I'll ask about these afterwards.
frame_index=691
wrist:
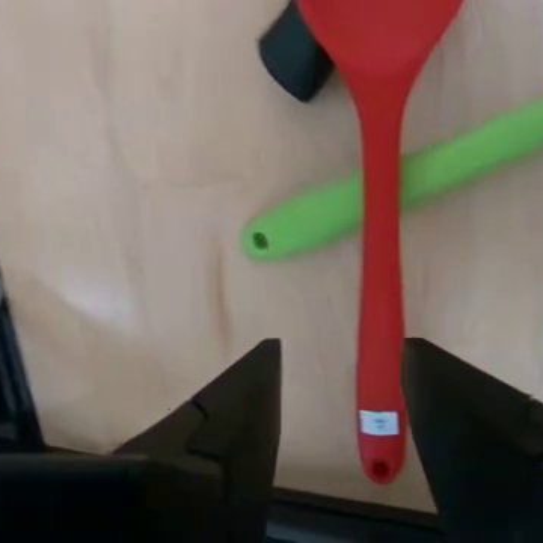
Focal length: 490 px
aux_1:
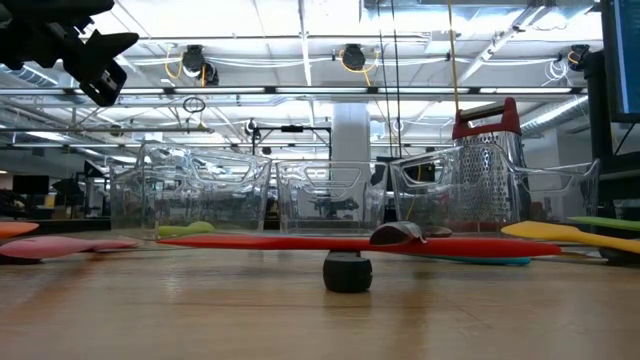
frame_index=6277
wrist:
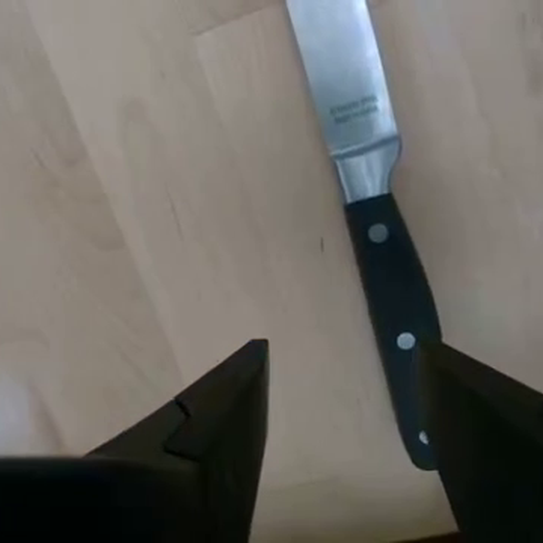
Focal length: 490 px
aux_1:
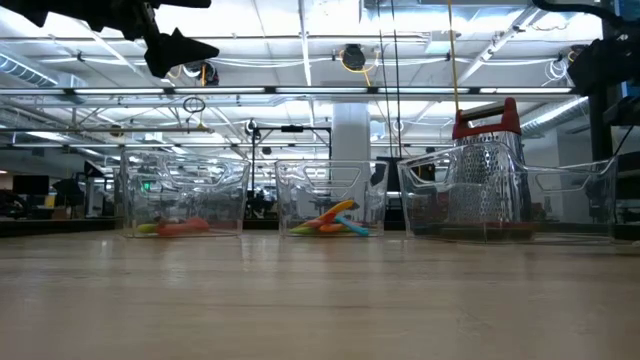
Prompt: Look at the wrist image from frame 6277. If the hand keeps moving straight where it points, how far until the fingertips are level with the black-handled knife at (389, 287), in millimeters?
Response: about 48 millimeters

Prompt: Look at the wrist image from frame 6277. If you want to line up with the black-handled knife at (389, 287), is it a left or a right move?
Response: right

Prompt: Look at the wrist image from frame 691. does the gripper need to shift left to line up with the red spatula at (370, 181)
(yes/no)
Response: no

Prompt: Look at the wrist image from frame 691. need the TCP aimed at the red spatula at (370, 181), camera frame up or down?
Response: up

